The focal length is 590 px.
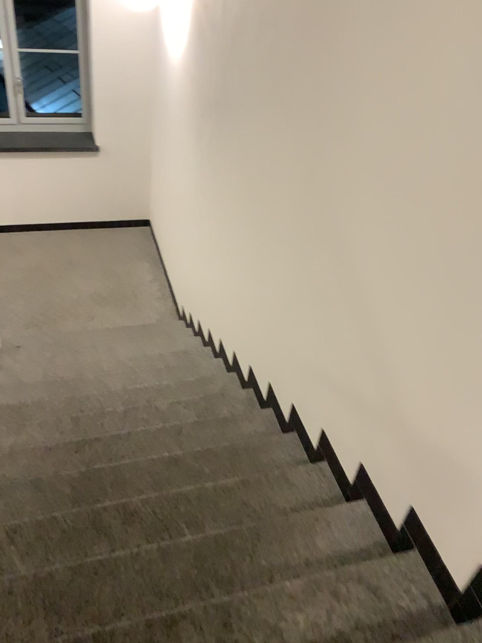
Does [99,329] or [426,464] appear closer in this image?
[426,464]

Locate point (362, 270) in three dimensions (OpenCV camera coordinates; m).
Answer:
(0.45, -0.19, 2.16)

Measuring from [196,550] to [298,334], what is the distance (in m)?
1.11

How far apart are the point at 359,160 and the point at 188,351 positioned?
8.62 feet

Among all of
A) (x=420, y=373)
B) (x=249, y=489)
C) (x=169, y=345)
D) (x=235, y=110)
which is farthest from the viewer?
(x=169, y=345)

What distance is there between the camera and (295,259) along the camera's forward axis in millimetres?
2735

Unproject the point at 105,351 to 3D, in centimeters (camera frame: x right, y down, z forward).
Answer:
(-102, 22, 443)

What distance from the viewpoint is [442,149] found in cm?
163

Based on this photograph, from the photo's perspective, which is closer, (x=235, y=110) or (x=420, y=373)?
(x=420, y=373)

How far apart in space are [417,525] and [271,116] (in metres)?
1.95

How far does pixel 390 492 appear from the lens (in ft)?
6.93

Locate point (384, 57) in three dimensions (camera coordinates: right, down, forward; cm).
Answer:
(46, -84, 186)

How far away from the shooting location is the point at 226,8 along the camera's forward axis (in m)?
3.44

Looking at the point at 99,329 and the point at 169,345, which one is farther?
the point at 99,329

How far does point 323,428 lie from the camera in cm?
260

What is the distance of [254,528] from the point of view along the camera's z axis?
2.20 m

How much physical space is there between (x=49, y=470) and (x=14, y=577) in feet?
2.47

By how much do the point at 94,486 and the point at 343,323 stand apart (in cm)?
125

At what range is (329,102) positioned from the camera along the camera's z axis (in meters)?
2.24

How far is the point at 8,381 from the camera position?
390cm

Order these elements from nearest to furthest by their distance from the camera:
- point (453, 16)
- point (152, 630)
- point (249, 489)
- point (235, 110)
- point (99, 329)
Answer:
point (453, 16) → point (152, 630) → point (249, 489) → point (235, 110) → point (99, 329)

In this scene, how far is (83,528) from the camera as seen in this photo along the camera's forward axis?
2.22 metres

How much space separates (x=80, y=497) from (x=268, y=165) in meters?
1.79
